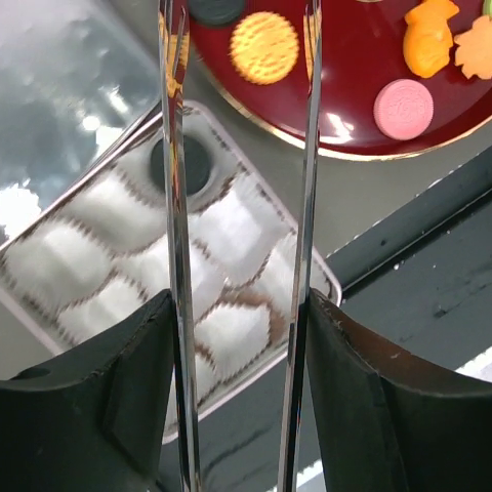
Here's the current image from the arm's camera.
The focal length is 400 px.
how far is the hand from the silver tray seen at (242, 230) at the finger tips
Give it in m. 0.151 m
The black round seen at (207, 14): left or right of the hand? left
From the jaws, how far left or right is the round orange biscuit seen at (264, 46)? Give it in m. right by 0.017 m
